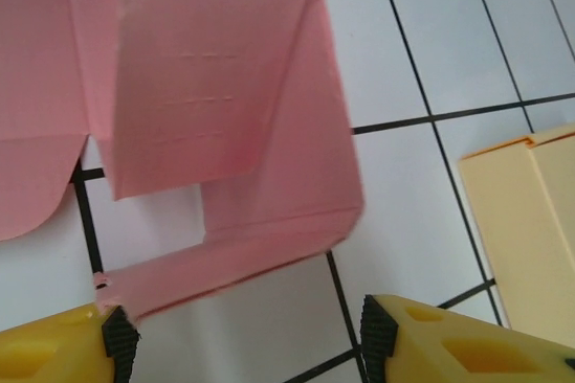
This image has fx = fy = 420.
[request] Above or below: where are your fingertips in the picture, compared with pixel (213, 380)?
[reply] Above
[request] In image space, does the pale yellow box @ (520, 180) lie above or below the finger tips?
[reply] Above
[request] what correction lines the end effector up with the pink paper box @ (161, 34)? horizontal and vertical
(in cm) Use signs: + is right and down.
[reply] [-1.6, -6.1]
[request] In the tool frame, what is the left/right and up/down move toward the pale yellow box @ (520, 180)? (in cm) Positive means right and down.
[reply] [+14.5, +2.9]
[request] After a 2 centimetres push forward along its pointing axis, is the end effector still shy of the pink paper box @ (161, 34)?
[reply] No
